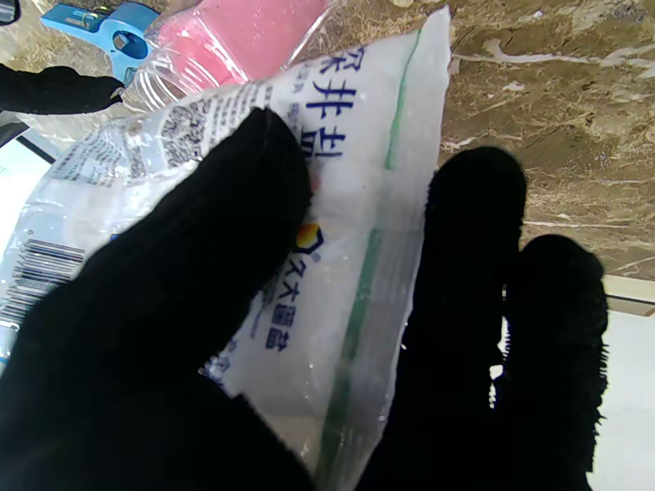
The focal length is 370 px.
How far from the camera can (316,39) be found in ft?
0.924

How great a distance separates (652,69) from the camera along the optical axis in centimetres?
20.8

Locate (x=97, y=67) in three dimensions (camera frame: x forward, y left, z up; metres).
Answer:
(0.442, 0.275, 0.213)

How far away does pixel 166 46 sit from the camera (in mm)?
189

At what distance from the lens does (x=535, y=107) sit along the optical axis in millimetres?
258

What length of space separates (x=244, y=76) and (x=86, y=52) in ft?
1.155

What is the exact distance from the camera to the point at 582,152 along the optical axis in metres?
0.275

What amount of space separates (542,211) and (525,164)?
67mm

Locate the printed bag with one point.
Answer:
(352, 205)

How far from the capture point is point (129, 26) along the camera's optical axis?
1.075 feet

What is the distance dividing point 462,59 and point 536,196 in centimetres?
15.2

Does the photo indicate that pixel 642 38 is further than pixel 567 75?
No

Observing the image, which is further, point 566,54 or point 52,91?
point 52,91

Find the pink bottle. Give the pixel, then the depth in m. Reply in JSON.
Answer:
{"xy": [243, 34], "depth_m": 0.196}

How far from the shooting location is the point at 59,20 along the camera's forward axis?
36.9 centimetres

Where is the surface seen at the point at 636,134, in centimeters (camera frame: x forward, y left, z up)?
(24.5, -20.2, 7.3)

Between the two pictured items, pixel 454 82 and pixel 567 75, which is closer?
pixel 567 75

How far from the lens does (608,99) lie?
9.18 inches

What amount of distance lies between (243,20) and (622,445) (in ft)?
1.697
